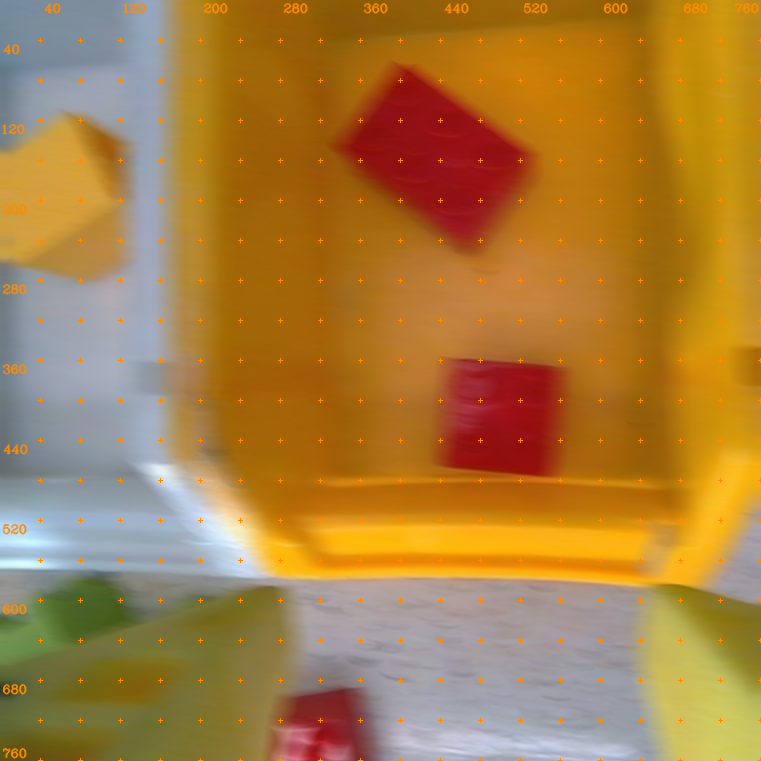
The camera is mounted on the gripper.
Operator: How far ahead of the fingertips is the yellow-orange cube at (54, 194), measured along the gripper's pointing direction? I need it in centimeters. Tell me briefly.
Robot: 12 centimetres along the approach axis.
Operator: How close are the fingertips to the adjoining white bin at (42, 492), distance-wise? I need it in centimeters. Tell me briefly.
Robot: The adjoining white bin at (42, 492) is 15 centimetres away.
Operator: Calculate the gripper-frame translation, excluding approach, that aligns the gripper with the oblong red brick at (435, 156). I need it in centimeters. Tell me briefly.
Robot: About 1 centimetre left and 5 centimetres up.
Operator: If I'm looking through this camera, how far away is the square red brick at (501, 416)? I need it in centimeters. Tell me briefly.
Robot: Roughly 18 centimetres from the viewpoint.
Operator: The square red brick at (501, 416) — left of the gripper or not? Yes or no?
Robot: No
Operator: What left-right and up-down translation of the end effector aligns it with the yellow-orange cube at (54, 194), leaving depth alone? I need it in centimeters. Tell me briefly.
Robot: 12 centimetres left and 4 centimetres up should do it.
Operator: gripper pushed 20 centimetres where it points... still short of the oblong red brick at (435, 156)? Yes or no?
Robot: No
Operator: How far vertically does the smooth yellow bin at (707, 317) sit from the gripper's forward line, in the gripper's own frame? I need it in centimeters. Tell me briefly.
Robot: Just 3 centimetres up.
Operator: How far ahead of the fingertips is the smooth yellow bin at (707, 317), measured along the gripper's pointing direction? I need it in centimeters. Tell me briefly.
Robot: 5 centimetres in the pointing direction.
